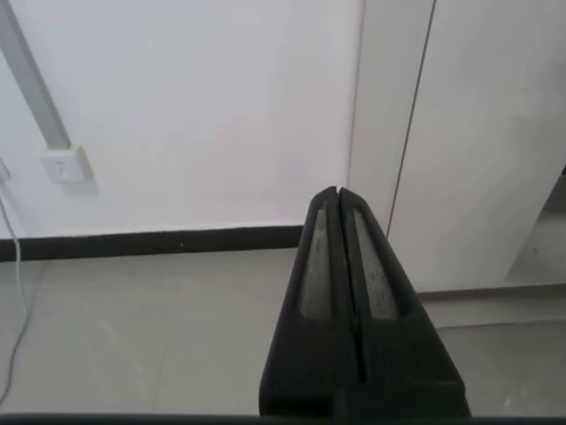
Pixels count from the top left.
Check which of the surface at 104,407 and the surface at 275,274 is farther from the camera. surface at 275,274
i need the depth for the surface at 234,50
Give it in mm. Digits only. 576
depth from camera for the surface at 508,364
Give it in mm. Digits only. 629
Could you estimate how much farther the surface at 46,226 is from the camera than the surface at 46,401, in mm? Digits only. 137
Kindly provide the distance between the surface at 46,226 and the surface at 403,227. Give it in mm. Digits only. 651
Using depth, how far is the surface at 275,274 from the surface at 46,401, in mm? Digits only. 419
